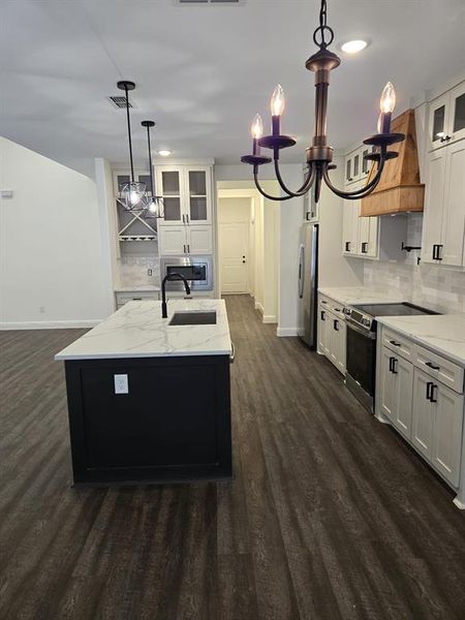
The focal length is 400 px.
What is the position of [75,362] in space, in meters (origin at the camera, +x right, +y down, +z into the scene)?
(-0.97, 0.32, 2.50)

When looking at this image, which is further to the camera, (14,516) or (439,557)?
(14,516)

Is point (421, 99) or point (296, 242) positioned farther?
point (296, 242)

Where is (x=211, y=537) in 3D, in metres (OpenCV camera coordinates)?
(-0.11, 1.22, 2.16)

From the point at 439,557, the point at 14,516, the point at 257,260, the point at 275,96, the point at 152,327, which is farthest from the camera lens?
the point at 257,260

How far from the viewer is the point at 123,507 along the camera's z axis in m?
2.42

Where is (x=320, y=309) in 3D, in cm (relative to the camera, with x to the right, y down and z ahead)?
(115, -1, 525)

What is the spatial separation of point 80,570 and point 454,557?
1830mm

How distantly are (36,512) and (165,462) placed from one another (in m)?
0.79

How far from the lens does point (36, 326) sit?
722 cm

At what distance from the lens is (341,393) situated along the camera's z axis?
410 cm

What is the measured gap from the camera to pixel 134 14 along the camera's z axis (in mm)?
2045

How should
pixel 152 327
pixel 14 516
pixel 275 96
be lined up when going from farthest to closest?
pixel 152 327, pixel 14 516, pixel 275 96

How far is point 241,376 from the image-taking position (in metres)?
4.61

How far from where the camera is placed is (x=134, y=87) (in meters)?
2.95

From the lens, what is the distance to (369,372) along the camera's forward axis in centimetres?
356

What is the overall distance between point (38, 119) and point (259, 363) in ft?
11.6

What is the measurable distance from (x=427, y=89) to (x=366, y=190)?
2.17 meters

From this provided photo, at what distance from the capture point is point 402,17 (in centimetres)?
209

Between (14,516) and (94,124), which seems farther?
(94,124)

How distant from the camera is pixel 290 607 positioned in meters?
1.74

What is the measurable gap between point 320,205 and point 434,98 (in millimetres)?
2319

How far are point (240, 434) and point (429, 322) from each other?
1.71m
